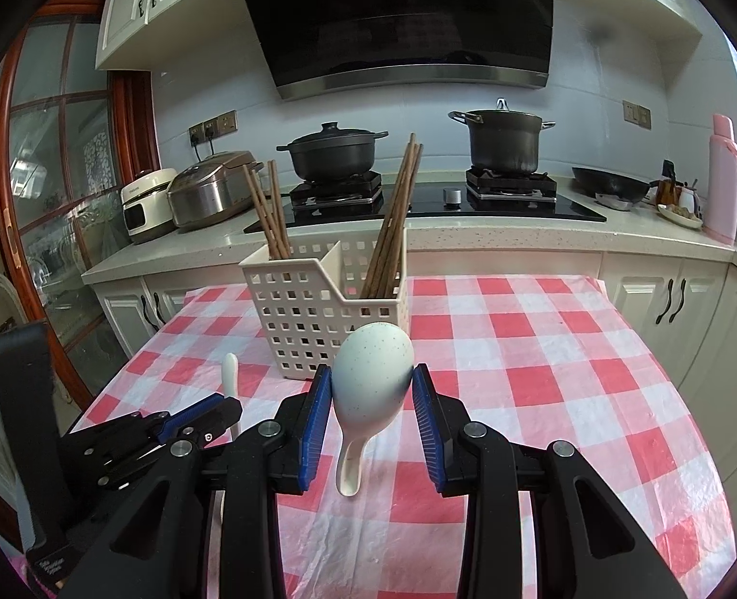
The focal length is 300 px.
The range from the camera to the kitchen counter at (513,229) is 44 cm.
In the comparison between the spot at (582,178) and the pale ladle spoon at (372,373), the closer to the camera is the pale ladle spoon at (372,373).
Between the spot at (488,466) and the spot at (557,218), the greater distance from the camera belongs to the spot at (557,218).
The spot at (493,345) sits 34 cm from the camera.
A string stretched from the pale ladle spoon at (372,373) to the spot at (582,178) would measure 102 cm.
